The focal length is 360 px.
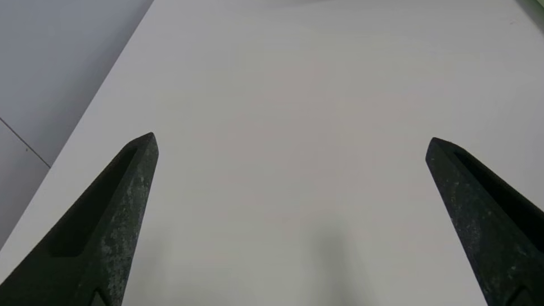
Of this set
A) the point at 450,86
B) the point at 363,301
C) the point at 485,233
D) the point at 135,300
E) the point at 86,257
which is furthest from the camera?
the point at 450,86

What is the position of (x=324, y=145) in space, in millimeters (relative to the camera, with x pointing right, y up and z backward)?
(37, 5, -256)

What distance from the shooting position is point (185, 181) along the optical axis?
263mm

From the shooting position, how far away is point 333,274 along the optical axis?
192 mm

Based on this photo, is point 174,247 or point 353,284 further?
point 174,247

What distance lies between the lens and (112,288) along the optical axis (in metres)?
0.083

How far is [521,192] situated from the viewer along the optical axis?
20.0cm

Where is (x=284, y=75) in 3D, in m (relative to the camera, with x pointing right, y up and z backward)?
(0.011, 0.069, -0.325)

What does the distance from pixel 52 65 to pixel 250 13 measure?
225mm

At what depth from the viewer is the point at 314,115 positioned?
0.920ft

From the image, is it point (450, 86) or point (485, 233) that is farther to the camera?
point (450, 86)

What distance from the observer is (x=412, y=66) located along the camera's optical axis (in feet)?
0.963

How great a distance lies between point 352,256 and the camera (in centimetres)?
19.6

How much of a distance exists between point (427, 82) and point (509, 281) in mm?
219

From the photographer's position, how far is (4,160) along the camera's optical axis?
1.055 ft

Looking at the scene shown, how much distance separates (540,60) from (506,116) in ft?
0.220

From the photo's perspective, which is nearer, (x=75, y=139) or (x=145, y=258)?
(x=145, y=258)

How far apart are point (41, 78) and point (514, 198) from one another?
411mm

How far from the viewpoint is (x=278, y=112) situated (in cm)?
29.2

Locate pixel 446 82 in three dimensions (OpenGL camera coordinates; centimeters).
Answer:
(13.0, 5.2, -27.2)

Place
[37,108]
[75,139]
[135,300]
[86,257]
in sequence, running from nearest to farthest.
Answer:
[86,257], [135,300], [75,139], [37,108]

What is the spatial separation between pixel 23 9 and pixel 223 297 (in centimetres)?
34.8

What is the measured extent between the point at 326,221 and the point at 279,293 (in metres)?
0.050
